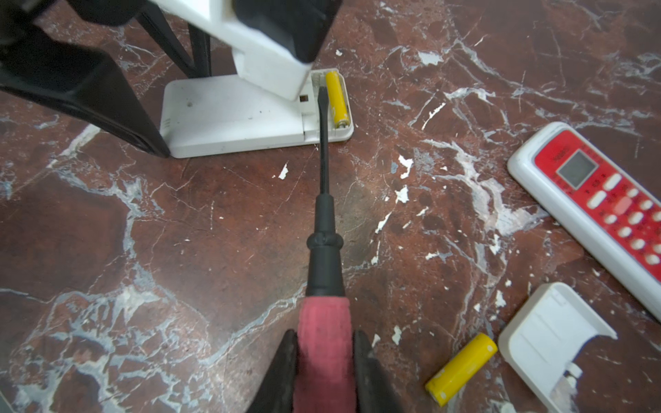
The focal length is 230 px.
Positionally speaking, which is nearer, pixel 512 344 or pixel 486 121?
pixel 512 344

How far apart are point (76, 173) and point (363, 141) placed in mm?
198

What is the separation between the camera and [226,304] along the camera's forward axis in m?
0.14

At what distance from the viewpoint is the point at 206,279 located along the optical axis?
139 millimetres

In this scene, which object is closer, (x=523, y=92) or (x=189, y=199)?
(x=189, y=199)

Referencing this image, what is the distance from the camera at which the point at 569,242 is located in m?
0.15

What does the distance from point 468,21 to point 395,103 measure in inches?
4.73

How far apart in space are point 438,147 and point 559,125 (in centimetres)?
8.2

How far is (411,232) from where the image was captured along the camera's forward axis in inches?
6.02

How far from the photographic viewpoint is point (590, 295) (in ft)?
0.48

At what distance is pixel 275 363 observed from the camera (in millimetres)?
75

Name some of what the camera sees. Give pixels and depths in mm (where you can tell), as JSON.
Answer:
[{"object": "screwdriver", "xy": [324, 214]}, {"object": "marble table", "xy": [179, 232], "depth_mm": 147}, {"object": "white cover", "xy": [547, 336], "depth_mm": 135}, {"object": "loose battery", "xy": [461, 368], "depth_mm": 123}, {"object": "white remote", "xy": [232, 114], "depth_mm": 156}, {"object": "red remote", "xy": [601, 211]}]

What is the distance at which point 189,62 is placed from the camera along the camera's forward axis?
16.6 cm

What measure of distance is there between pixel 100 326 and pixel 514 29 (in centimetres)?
38.1

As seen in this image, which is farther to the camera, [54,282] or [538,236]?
[538,236]

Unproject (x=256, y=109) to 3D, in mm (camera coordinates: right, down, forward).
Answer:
(-44, -62, 157)

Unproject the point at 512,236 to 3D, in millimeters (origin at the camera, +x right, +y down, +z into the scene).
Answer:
(127, 18, 155)

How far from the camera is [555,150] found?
157mm
